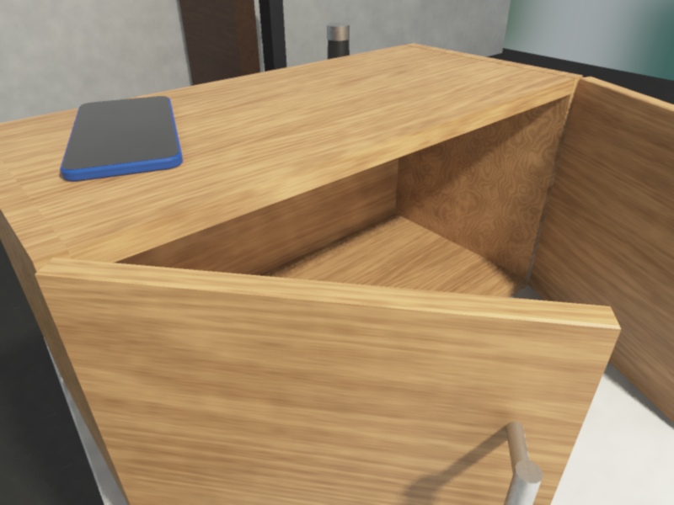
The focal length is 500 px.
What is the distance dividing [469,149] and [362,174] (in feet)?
0.508

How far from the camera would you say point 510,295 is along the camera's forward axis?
0.652 m

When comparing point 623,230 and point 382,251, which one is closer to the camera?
point 623,230

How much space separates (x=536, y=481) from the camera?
204 mm

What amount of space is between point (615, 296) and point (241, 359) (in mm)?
443

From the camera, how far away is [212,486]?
1.010 ft

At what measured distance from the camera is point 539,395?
224 mm

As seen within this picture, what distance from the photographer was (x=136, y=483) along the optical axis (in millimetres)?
320

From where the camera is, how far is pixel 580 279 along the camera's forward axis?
0.573 m

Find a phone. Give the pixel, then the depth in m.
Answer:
[121,139], 0.356 m

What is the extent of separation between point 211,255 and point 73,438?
0.957 m

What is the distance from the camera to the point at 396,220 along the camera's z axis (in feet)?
2.597

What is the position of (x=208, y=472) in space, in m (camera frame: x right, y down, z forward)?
(-0.077, 0.133, 0.300)

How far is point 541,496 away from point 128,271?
0.784ft

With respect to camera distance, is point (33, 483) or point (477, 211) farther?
point (33, 483)

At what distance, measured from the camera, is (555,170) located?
58.1cm

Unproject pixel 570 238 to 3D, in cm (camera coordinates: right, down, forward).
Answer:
(27.0, -1.6, 57.6)

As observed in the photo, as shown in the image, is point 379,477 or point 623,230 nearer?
point 379,477
